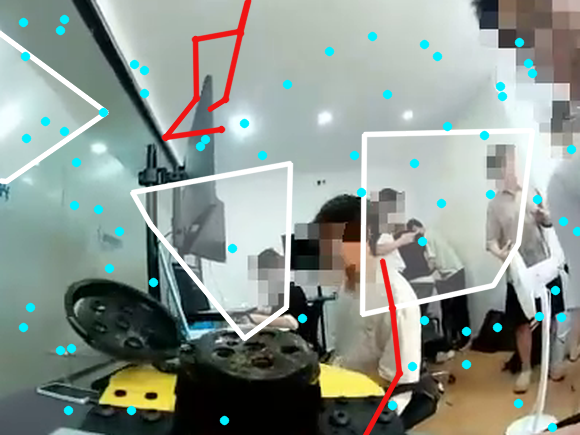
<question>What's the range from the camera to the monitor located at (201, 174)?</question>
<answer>71.0 centimetres</answer>
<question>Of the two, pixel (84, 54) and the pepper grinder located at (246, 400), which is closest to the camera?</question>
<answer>the pepper grinder located at (246, 400)</answer>
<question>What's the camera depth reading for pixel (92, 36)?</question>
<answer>107.8 centimetres</answer>
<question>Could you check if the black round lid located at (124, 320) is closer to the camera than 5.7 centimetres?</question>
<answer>nope</answer>
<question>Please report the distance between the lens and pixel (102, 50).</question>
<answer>121.7 centimetres</answer>
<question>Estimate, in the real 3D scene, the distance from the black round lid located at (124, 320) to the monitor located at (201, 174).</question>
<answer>65.8 centimetres</answer>
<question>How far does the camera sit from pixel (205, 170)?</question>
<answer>69.0 centimetres</answer>
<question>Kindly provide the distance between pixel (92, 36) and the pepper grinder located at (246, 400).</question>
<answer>165.9 centimetres</answer>
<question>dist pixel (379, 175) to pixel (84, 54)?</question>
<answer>332.3 centimetres</answer>
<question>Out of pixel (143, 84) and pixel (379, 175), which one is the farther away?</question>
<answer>pixel (379, 175)</answer>
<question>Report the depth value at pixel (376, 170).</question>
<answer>368.2 centimetres</answer>
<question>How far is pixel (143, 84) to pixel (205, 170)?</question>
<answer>154.6 centimetres</answer>
